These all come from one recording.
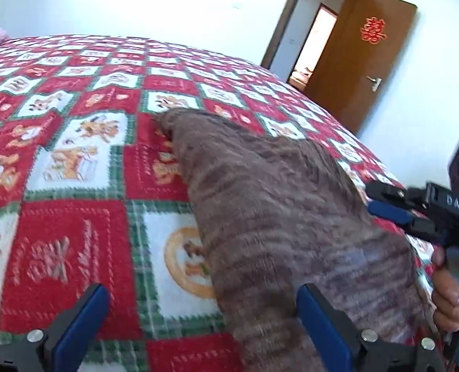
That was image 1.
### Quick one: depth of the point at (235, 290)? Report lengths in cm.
11 centimetres.

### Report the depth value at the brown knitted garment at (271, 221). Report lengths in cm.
13 centimetres.

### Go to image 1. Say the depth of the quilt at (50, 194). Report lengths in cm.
14 centimetres.

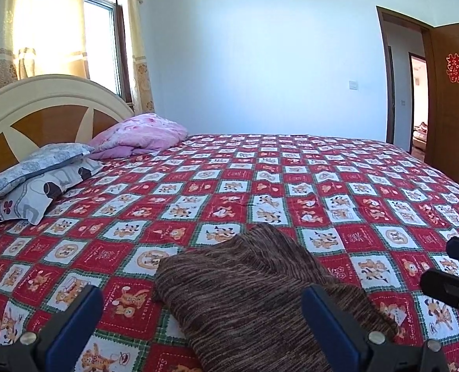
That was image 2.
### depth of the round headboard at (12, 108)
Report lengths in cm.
69 centimetres.

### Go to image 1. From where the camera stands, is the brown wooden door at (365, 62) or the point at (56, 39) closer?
The point at (56, 39).

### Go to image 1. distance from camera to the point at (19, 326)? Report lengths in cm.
7 centimetres.

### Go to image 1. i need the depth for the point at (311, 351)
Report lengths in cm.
9 centimetres.

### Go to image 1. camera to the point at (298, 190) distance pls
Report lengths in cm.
20 centimetres.

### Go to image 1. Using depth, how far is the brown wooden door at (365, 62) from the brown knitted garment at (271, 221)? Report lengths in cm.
258 centimetres.

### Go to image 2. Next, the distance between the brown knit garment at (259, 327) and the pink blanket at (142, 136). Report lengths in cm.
115 centimetres.

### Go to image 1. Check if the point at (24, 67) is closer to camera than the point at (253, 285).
No.

